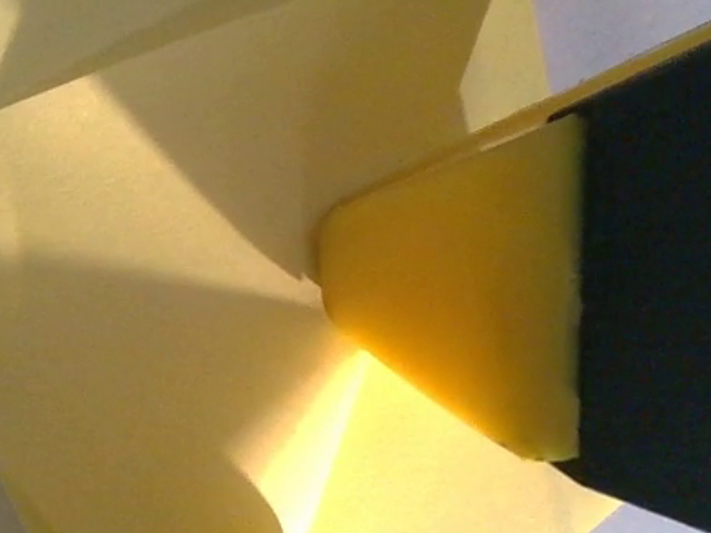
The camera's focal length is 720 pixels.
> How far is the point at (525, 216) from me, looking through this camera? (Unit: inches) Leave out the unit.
2.7
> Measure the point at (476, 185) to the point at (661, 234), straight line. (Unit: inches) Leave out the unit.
0.7
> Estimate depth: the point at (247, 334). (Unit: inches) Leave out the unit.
3.6
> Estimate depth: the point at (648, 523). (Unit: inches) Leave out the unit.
5.6
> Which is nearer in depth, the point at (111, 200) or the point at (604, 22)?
point at (111, 200)
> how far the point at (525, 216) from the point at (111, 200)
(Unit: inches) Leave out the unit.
1.8
